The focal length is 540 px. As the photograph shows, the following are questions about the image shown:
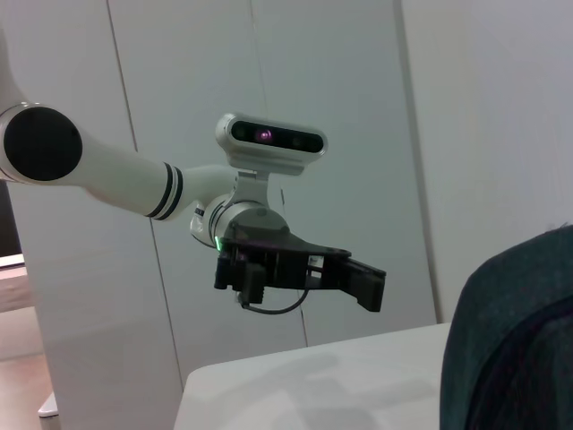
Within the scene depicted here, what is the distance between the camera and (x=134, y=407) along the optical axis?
1542mm

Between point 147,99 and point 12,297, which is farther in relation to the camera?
point 12,297

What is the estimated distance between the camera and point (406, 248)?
1.45m

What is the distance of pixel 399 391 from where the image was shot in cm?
59.4

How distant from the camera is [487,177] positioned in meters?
1.02

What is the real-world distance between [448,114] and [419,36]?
235 mm

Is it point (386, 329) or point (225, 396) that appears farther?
point (386, 329)

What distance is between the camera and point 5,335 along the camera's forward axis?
397.4cm

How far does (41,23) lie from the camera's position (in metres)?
1.41

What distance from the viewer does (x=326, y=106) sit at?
1.43 m

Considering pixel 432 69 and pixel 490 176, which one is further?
pixel 432 69

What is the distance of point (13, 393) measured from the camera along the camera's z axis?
2845mm

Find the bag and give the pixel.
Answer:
(519, 340)

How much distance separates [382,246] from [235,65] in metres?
0.62

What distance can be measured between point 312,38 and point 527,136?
2.335 feet

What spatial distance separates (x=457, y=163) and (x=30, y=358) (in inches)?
123.61

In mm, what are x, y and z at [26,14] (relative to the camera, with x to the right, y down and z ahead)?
(-684, -521, 1405)

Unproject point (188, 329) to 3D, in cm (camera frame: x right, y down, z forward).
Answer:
(-28.8, 31.0, 150.3)
